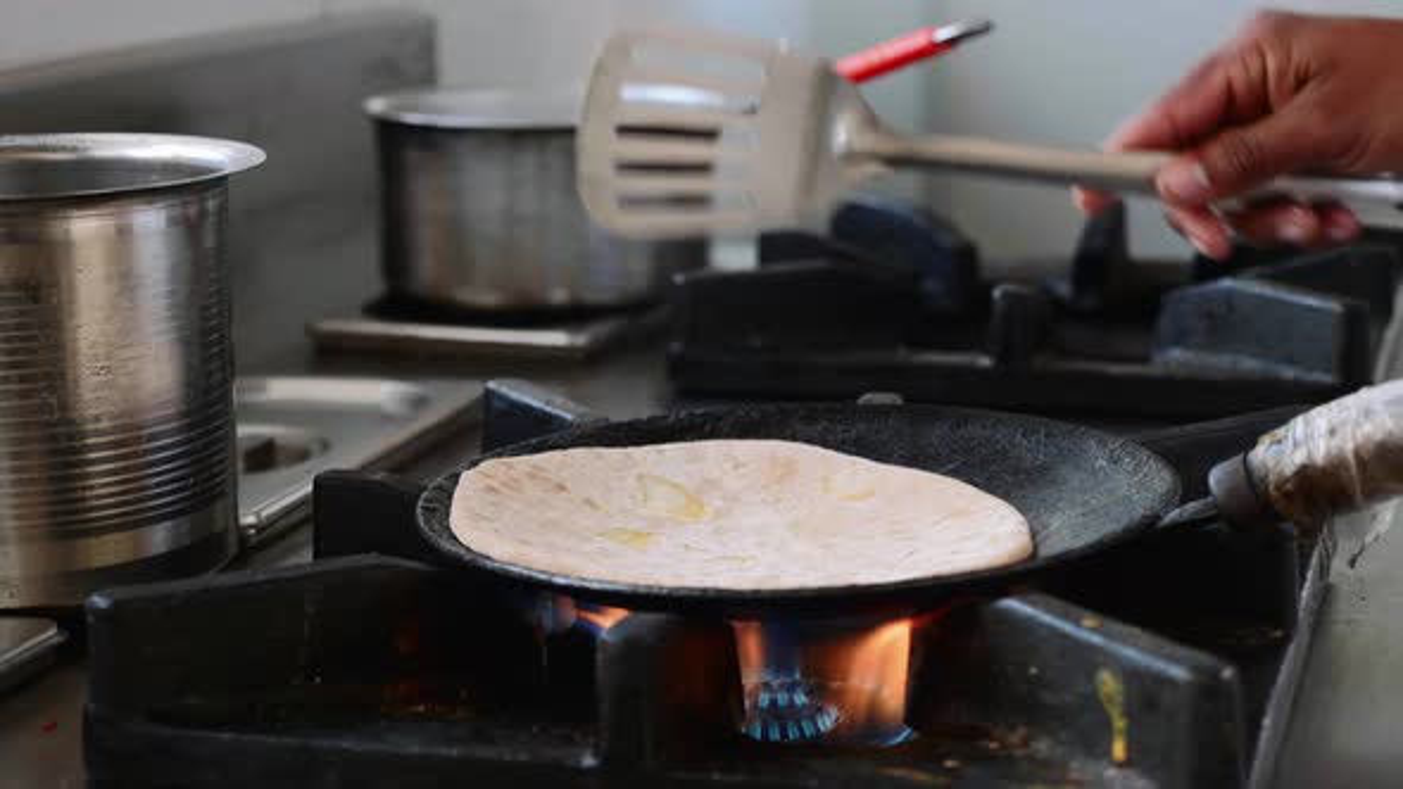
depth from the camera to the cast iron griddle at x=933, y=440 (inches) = 42
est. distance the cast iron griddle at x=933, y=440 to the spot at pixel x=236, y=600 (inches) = 11
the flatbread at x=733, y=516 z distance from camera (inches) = 40
